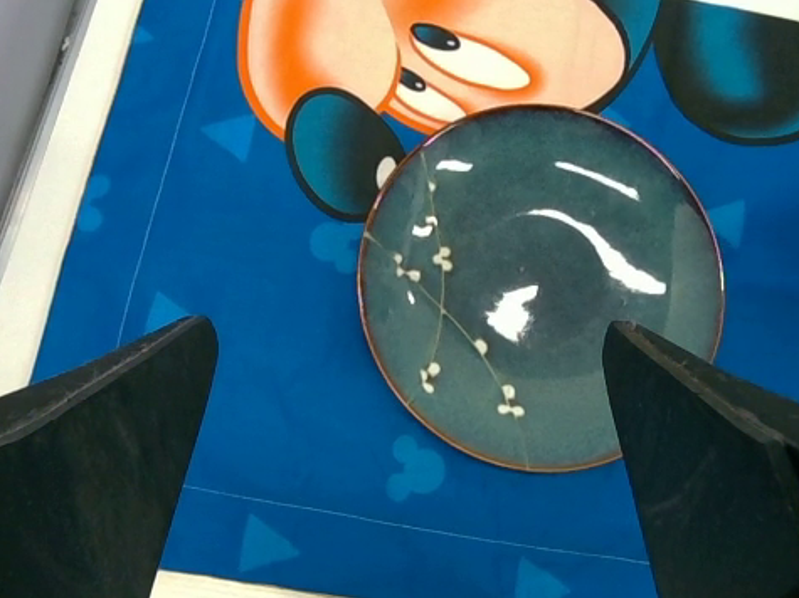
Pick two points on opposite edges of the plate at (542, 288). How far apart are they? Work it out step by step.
True span ≈ 21.4 cm
Edge pixels: (410, 413), (660, 154)
Apparent span = sqrt((660 - 410)^2 + (413 - 154)^2) = 360 px
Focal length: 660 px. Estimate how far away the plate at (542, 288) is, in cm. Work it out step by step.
Depth = focal length * true span / apparent span = 660 * 21.4 / 360 = 39.2 cm
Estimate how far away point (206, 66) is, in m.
0.41
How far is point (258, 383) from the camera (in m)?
0.38
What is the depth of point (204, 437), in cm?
37.2
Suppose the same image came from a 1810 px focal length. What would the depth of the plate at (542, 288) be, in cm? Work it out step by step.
Depth = focal length * true span / apparent span = 1810 * 21.4 / 360 = 107.6 cm
